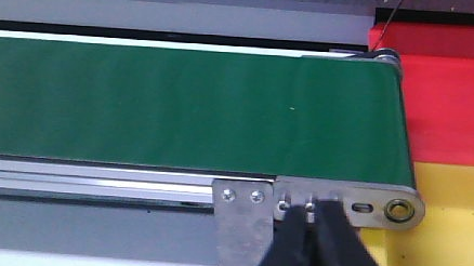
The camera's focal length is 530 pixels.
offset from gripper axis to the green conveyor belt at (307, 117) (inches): 0.2 left and 2.4 down
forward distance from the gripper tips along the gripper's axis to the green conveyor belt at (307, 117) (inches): 8.7
